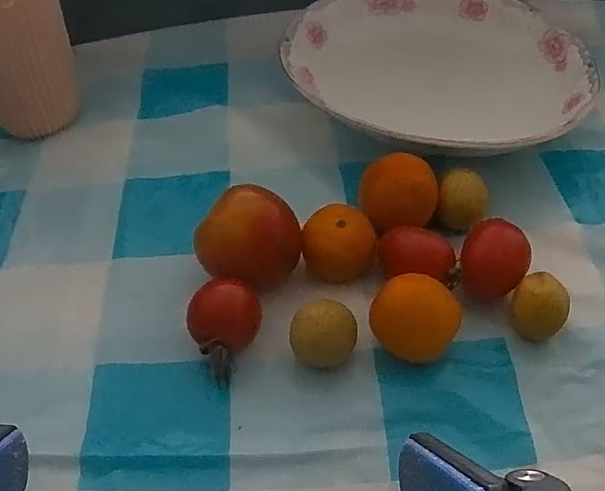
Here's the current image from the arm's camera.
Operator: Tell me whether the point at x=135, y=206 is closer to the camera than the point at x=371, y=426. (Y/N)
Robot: N
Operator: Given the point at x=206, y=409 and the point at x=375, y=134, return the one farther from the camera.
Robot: point at x=375, y=134
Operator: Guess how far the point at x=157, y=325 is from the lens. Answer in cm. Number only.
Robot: 24.5
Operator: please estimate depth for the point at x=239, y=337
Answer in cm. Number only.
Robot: 22.6
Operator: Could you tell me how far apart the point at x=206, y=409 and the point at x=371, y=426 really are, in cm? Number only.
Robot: 6.1
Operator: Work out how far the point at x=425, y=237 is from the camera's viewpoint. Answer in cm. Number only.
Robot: 24.5
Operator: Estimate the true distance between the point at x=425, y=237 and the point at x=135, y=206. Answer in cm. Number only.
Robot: 14.2
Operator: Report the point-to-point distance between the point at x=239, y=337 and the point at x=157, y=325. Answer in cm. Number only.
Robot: 4.1
